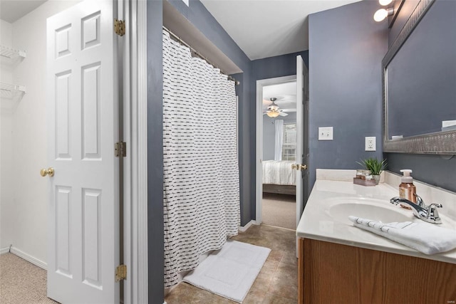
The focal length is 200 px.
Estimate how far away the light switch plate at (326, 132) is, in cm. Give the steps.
Edge pixels: (318, 133), (333, 133)
Physical size ≈ 14.2 cm
Size in pixels = 333 - 318 = 15 px
Distance = focal length × physical size / size in pixels = 200 × 14.2 / 15 = 189.3 cm
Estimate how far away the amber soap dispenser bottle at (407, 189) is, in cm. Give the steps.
Edge pixels: (406, 169), (408, 209)
Physical size ≈ 19.7 cm
Size in pixels = √((408 - 406)² + (209 - 169)²) = 40 px
Distance = focal length × physical size / size in pixels = 200 × 19.7 / 40 = 98.5 cm
